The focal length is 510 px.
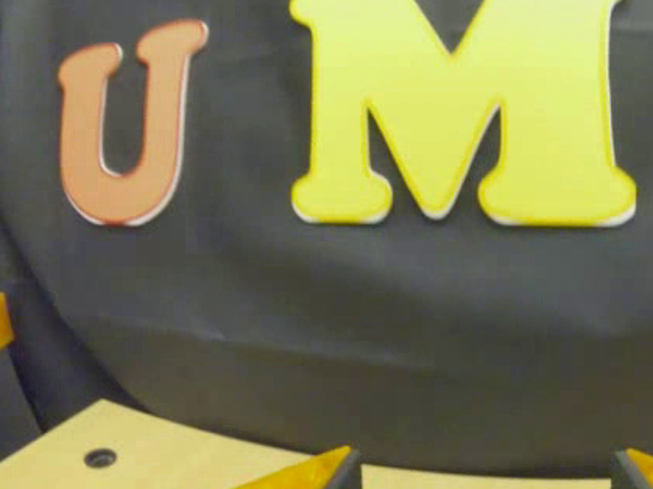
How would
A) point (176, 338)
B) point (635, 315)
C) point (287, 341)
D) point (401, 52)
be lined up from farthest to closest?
point (176, 338) > point (287, 341) > point (401, 52) > point (635, 315)

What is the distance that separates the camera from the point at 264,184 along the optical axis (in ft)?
1.817

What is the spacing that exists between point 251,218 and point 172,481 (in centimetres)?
38.8

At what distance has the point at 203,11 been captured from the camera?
565 millimetres

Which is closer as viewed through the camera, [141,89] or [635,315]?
[635,315]

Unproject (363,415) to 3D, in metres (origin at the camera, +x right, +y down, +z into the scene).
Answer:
(0.034, 0.226, 0.554)

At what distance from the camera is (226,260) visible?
588mm

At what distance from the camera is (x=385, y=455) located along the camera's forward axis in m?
0.562

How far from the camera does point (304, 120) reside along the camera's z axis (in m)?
0.523

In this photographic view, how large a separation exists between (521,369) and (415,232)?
0.191 m

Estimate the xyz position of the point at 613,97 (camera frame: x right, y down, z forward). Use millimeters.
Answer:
(249, -156, 374)

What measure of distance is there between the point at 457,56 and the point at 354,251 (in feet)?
0.801

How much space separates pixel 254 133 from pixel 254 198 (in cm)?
8.3

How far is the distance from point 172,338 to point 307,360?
0.208 meters

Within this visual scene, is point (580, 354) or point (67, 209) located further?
point (67, 209)

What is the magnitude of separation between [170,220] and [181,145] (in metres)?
0.104

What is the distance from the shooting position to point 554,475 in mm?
481

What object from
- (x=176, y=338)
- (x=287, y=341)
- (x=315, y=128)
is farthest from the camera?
(x=176, y=338)

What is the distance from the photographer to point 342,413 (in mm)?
566

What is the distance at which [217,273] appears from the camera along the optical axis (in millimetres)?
596

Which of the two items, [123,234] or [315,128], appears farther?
[123,234]

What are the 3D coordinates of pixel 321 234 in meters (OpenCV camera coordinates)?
(-0.005, -0.012, 0.529)

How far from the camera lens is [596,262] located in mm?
405
